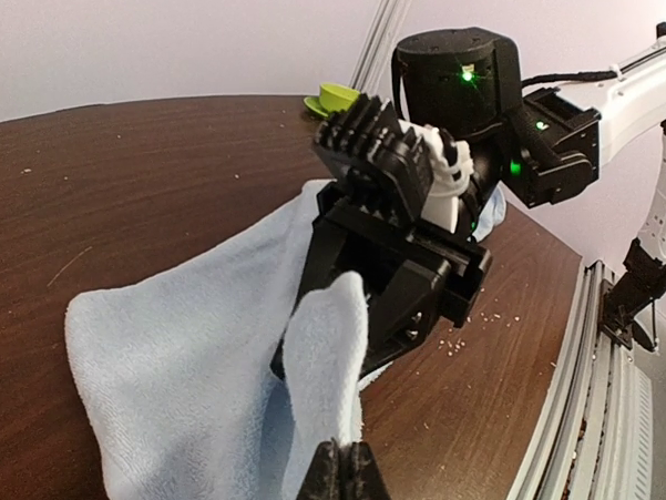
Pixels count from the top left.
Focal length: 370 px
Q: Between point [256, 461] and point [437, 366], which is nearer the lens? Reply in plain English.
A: When point [437, 366] and point [256, 461] are compared by distance to the camera, the closer is point [256, 461].
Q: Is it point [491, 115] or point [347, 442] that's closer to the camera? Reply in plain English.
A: Weighing point [491, 115] against point [347, 442] for camera distance, the nearer is point [347, 442].
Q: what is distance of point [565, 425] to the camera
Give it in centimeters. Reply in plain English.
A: In camera coordinates, point [565, 425] has a depth of 27.5 centimeters.
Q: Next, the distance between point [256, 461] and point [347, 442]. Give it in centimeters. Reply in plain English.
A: Measured point to point, point [256, 461] and point [347, 442] are 11.1 centimeters apart.
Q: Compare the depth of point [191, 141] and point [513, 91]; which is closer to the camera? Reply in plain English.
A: Of point [191, 141] and point [513, 91], nearest the camera position is point [513, 91].
